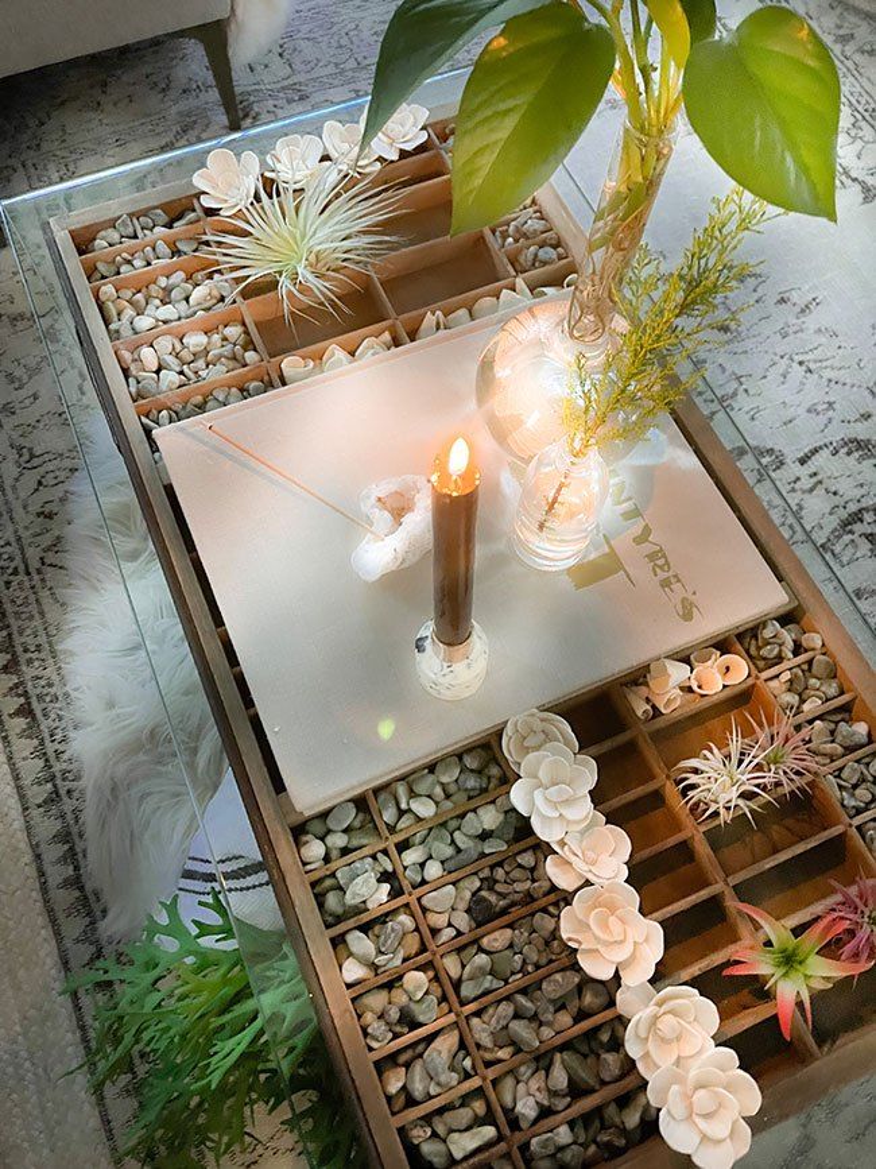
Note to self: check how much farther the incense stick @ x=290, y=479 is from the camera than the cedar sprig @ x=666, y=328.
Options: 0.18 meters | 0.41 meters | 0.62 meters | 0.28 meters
0.18 meters
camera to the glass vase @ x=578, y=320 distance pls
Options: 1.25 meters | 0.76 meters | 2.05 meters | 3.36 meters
1.25 meters
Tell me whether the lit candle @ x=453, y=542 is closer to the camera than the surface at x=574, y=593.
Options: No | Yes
Yes
